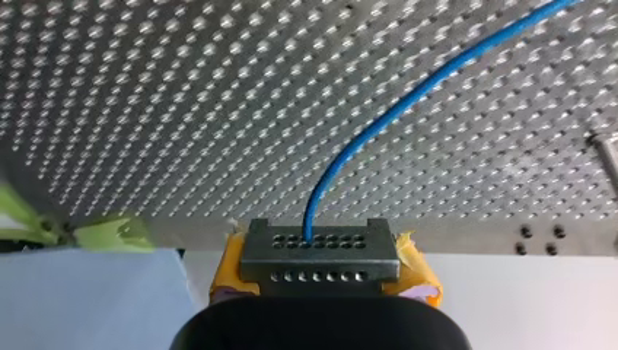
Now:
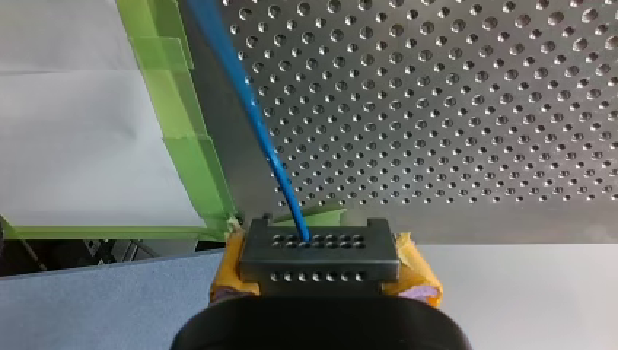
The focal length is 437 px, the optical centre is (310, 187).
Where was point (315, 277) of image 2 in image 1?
moved
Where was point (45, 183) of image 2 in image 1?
out of view
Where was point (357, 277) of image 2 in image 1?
moved
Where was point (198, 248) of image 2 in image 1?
[33, 247]
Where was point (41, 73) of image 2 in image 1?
out of view
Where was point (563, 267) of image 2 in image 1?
hidden
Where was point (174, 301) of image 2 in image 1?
[15, 293]
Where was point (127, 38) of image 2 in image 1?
out of view
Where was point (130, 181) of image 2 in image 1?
out of view
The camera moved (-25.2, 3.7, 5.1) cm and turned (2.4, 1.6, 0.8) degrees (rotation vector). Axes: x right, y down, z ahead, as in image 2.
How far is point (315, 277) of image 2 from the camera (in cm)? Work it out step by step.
In image 1: it moved, so can't triangulate
Depth by eye ≈ 12.0 cm
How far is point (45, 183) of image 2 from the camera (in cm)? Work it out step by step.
In image 1: out of view, so can't triangulate
Depth by eye ≈ 46.0 cm
